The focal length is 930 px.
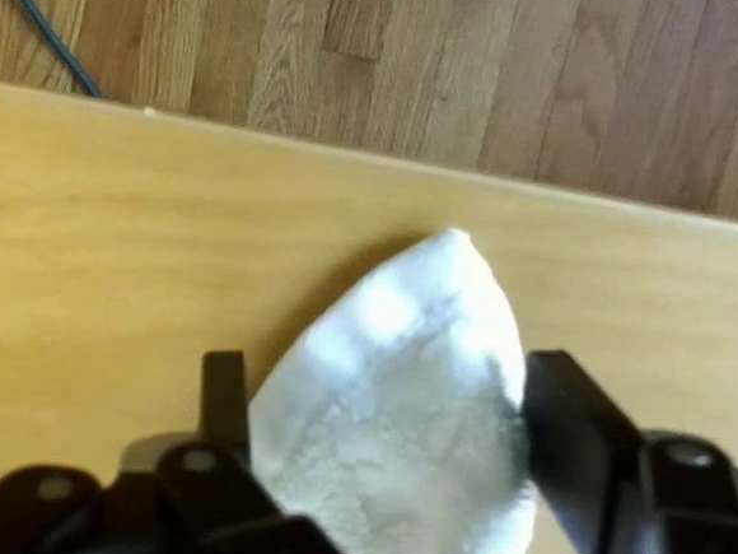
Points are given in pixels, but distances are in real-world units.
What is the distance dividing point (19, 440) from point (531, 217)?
0.359 ft

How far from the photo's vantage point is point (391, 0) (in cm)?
89.6

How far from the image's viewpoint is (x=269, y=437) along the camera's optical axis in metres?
0.177

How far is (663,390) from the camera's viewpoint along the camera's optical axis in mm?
193

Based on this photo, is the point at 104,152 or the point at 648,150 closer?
the point at 104,152

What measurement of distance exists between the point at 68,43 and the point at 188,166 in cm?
78.7

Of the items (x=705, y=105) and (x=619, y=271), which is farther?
(x=705, y=105)

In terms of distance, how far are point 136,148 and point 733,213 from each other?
877 mm

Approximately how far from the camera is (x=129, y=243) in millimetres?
174

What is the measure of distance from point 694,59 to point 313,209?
83.5cm

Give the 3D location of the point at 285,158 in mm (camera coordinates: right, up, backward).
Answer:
(-16, 22, -174)

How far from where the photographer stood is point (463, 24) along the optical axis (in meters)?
0.904

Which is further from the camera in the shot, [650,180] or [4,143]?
[650,180]

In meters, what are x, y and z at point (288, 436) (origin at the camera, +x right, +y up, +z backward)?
(-0.016, -0.030, -0.177)

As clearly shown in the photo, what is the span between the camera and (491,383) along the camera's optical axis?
0.579ft

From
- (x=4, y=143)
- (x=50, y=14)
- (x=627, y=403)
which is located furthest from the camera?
(x=50, y=14)

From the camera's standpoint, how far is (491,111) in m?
0.919

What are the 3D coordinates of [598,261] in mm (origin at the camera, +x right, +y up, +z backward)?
(42, 3, -185)

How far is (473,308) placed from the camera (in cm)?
17.8

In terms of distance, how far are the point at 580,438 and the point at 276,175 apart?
71 mm

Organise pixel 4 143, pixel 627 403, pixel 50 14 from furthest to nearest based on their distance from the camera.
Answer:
1. pixel 50 14
2. pixel 627 403
3. pixel 4 143

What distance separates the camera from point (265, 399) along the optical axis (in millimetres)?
178

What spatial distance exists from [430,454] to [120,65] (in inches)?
31.40
